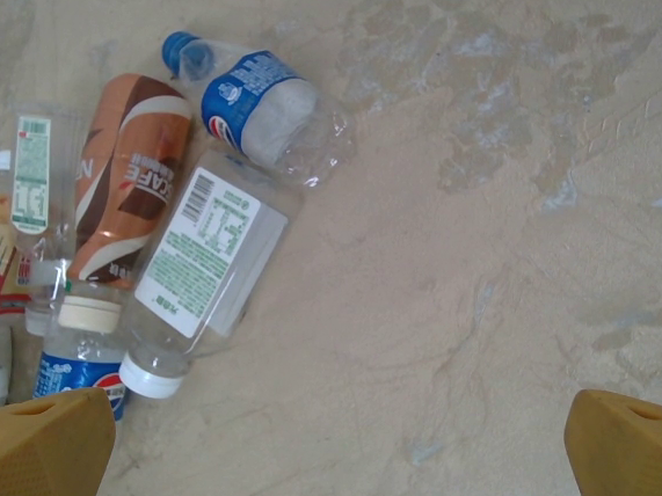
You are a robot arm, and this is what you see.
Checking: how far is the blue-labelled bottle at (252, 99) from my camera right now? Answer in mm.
265 mm
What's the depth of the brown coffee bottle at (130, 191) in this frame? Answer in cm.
28 cm
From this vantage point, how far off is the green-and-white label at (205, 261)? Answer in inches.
11 in
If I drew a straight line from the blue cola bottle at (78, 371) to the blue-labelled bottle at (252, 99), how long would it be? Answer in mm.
202 mm
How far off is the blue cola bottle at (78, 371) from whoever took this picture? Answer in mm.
289 mm
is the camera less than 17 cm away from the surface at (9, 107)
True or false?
False
